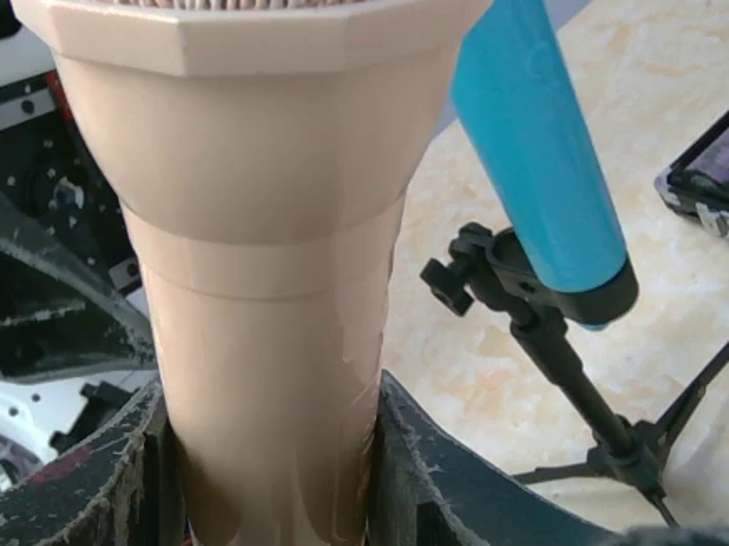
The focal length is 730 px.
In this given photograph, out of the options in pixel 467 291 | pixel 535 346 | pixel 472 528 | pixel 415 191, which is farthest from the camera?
pixel 415 191

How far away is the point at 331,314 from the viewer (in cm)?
9.0

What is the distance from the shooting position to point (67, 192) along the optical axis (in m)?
0.29

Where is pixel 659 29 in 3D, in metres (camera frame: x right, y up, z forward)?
(0.279, 0.232, 0.714)

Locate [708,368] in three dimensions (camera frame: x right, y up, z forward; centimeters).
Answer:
(19.3, -5.4, 42.5)

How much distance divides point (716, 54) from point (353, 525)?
636 mm

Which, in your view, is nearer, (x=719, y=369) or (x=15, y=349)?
(x=15, y=349)

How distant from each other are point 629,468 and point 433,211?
1.291 ft

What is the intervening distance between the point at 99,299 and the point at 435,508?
17.6cm

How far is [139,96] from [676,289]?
1.602 feet

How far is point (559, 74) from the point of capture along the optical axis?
0.20 meters

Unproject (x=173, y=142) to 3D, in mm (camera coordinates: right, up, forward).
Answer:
(-19, 13, 71)

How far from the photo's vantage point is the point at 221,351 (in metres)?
0.09

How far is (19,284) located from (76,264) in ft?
0.10

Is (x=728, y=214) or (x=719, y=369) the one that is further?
(x=728, y=214)

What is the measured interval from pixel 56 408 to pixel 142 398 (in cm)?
47.1

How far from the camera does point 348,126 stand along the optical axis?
0.07 m

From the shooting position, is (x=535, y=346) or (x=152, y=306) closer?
(x=152, y=306)

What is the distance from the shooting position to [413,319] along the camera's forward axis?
64.3cm

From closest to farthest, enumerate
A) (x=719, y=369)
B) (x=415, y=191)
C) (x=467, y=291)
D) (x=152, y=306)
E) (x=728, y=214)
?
(x=152, y=306) < (x=467, y=291) < (x=719, y=369) < (x=728, y=214) < (x=415, y=191)

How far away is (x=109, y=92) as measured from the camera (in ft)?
0.23

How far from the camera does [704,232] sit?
51.7cm

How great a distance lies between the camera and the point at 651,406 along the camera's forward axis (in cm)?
45.1
